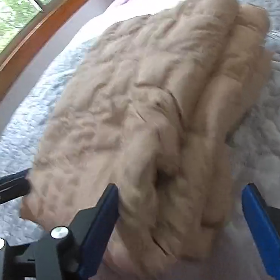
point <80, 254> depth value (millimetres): 70
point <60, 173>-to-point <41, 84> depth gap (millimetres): 392
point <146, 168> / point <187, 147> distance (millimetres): 29
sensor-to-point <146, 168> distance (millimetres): 115
